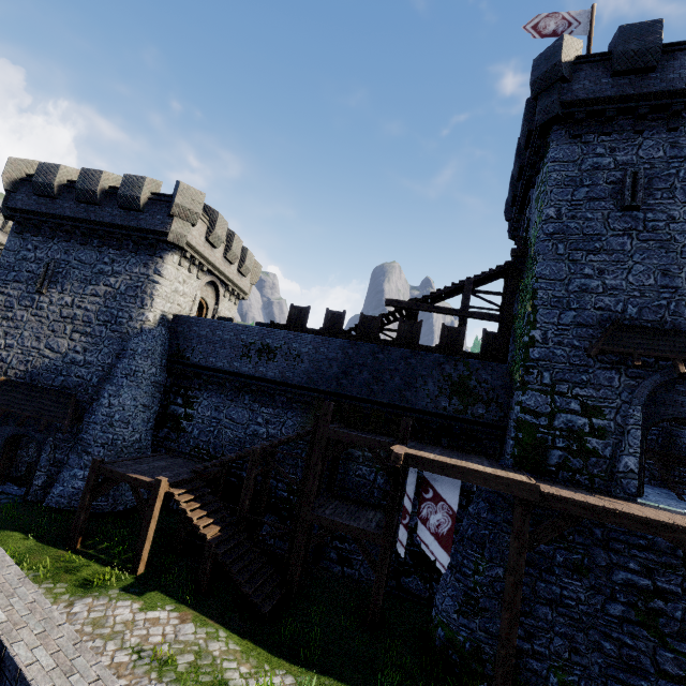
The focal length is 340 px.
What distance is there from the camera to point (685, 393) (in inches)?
456

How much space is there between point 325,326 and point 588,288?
11411mm

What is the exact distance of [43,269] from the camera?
18.6 metres

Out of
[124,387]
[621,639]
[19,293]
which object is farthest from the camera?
[19,293]

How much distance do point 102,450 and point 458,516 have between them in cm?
1640

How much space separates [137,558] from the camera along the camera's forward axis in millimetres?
11766

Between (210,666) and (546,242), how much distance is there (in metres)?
17.1

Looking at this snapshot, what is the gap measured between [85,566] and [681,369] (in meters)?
20.4

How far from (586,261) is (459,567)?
11.6 metres

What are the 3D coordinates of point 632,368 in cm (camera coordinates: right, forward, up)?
(973, 1152, -85)

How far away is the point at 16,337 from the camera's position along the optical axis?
18219 mm

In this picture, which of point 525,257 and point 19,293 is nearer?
point 525,257

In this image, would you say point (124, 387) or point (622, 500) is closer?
point (622, 500)

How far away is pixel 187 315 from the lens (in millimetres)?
19234

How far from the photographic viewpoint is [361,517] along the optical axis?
13391 mm

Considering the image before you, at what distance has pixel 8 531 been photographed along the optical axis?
13.0 meters

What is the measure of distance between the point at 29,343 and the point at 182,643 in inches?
675

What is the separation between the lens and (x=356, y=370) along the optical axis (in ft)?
53.4

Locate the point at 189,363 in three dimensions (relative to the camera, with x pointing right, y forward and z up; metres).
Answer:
(-8.32, 18.56, -1.13)

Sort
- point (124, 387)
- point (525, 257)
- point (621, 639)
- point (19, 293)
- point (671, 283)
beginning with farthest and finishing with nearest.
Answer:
1. point (19, 293)
2. point (124, 387)
3. point (525, 257)
4. point (671, 283)
5. point (621, 639)

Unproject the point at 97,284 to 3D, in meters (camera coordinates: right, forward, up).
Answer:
(-13.18, 18.38, 3.13)

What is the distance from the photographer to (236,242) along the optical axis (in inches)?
917

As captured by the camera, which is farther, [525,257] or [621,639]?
[525,257]
